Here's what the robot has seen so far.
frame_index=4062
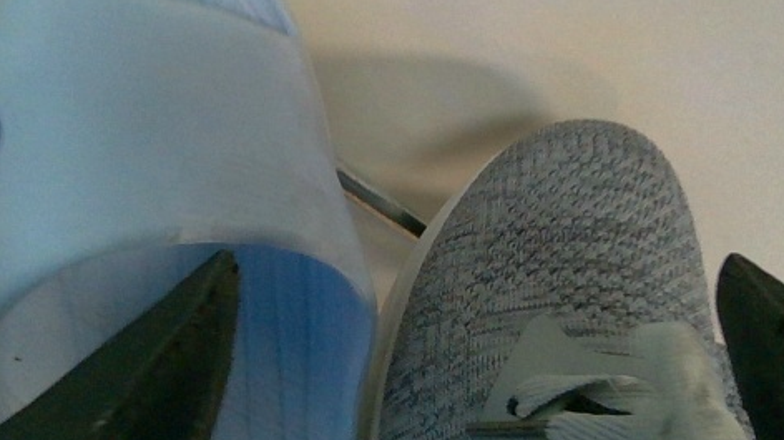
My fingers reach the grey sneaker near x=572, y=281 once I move 2.7 centimeters to the right, 4.2 centimeters down and 4.3 centimeters forward.
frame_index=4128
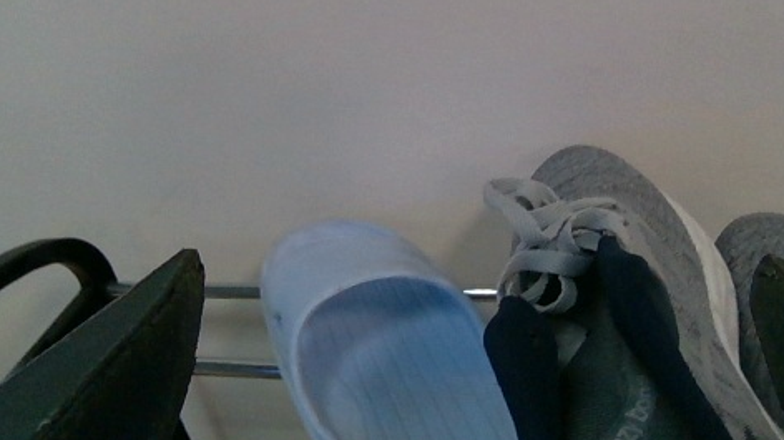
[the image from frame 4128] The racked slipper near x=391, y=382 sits 23.1 centimeters from the gripper's fingertips.
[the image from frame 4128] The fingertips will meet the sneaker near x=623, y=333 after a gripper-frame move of 4.6 centimeters to the right, 6.8 centimeters down and 5.1 centimeters forward.
